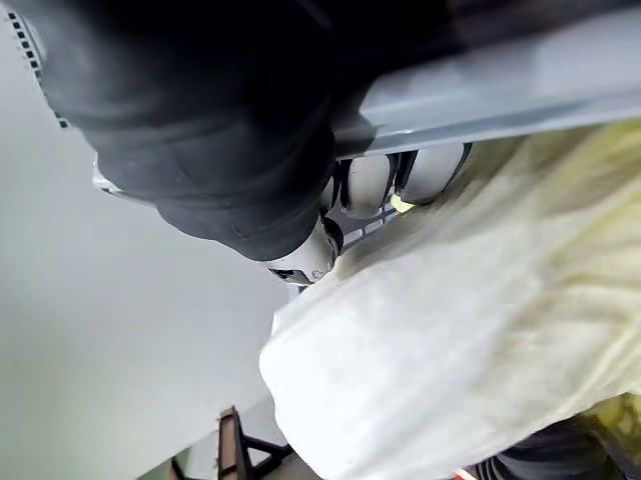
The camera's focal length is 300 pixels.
Give me the range from the camera to point column 575, row 282. -> 98 millimeters.
what is distance of point column 436, row 96 to the camera -> 63 millimeters.
please estimate depth for point column 323, row 239 -> 82 millimeters.
How far are point column 635, row 190 and point column 575, row 282 from each other? -> 33 millimeters.
how far is point column 323, row 239 from point column 182, row 168 in real life -> 40 millimeters.
